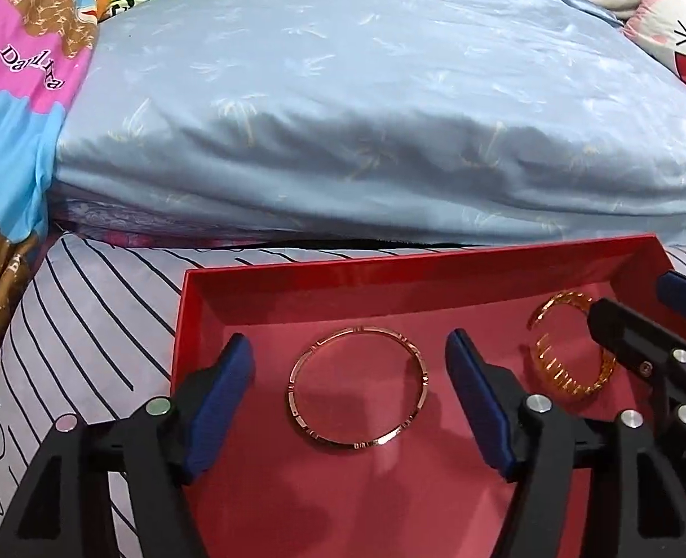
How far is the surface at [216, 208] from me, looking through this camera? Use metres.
Depth: 0.26 m.

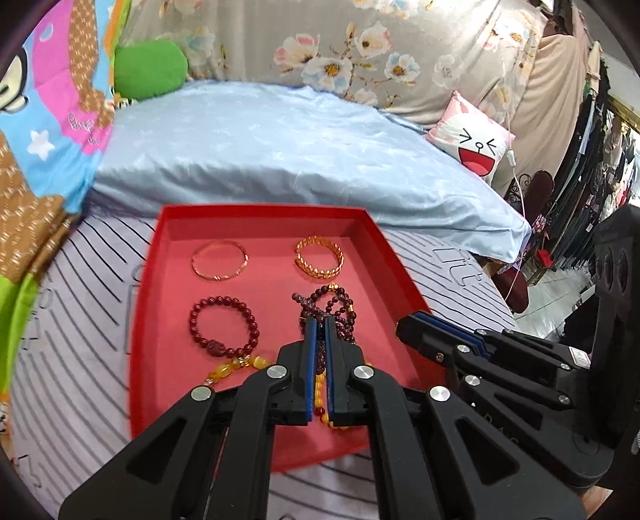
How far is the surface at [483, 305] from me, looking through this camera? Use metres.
Depth: 0.31 m.

